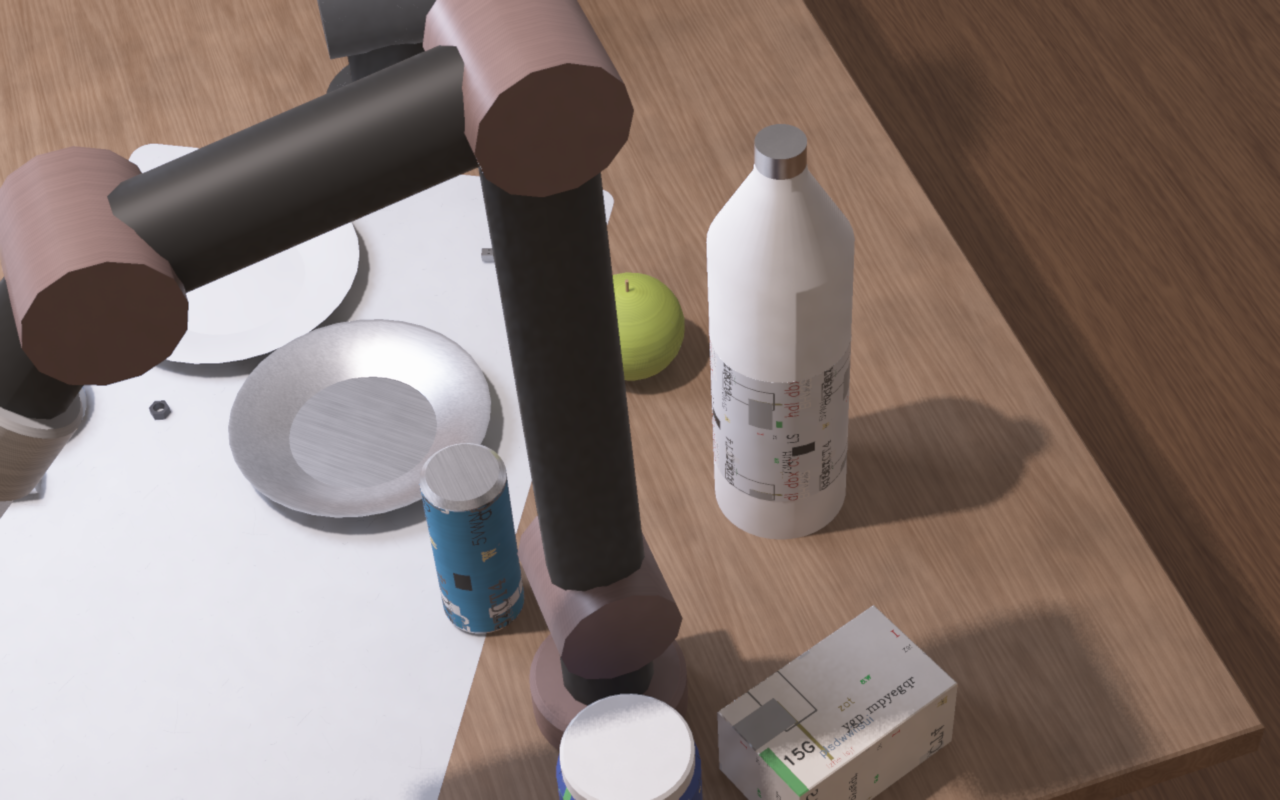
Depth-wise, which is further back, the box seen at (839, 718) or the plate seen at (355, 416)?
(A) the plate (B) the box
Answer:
(A) the plate
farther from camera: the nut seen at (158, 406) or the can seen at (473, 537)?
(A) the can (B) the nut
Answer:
(B) the nut
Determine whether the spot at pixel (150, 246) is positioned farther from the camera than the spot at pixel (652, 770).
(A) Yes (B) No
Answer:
(B) No
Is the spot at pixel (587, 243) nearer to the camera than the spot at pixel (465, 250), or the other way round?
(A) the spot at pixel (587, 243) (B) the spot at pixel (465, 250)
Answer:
(A) the spot at pixel (587, 243)
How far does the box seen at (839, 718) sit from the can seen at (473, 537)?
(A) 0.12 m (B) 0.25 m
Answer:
(B) 0.25 m
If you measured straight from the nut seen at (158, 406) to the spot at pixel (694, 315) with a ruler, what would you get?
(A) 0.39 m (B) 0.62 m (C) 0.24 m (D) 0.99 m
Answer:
(A) 0.39 m
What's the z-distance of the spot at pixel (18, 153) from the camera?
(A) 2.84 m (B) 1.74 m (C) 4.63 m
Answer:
(B) 1.74 m
